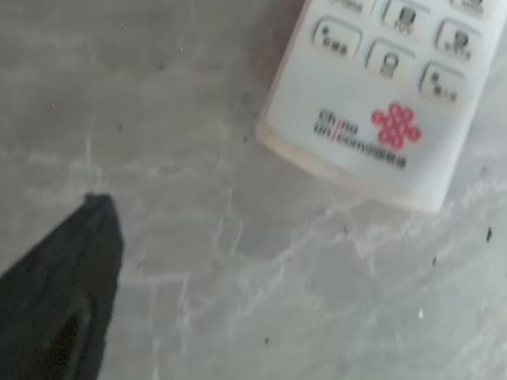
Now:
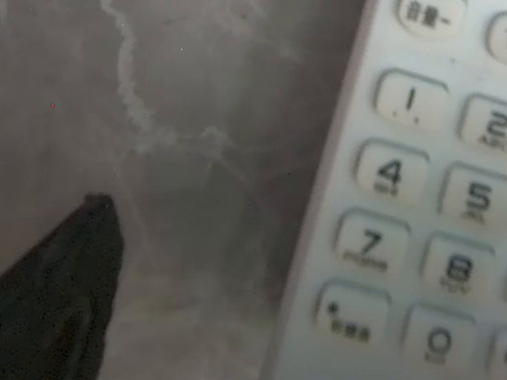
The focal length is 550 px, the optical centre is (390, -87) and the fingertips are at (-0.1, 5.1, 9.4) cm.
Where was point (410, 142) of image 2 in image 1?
out of view
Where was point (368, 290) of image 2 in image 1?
[348, 25]
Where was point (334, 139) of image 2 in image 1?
out of view
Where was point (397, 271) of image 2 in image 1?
[367, 13]
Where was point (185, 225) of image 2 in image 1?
[222, 10]
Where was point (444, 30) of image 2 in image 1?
out of view
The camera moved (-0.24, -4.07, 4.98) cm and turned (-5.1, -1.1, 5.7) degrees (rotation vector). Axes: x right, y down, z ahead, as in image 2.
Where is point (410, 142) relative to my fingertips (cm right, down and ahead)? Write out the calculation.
Same point in image 1: out of view, so can't triangulate
Estimated depth ≈ 8.9 cm
Right of the camera ≈ 0.3 cm
Down from the camera ≈ 3.5 cm
From the fingertips = (right, down, depth) - fingertips = (0.3, 3.5, 8.9) - (-0.1, 5.1, 9.4) = (0.4, -1.6, -0.5) cm
Between the fingers? maybe
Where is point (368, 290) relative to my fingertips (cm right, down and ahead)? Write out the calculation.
Same point in image 1: (348, 25)
Lens distortion: small
With the camera's turn undone = (348, 25) rotated by (5.1, 1.1, -5.7) degrees = (368, -22)
Parallax in y = -22 - 290 = -312 px
Pixels from centre = -22 - (-87) = 65 px
Depth = (focal length · move down - pixels from centre · move ahead) / parallax = (550 · (-4.07) - 65 · 4.98) / (-312) = (-2238.5 - 323.7) / (-312) = -2562.2 / (-312) = 8.2 cm
Right of the camera ≈ -0.3 cm
Down from the camera ≈ 5.3 cm
From the fingertips = (right, down, depth) - fingertips = (-0.3, 5.3, 8.2) - (-0.1, 5.1, 9.4) = (-0.2, 0.2, -1.2) cm
Between the fingers? yes
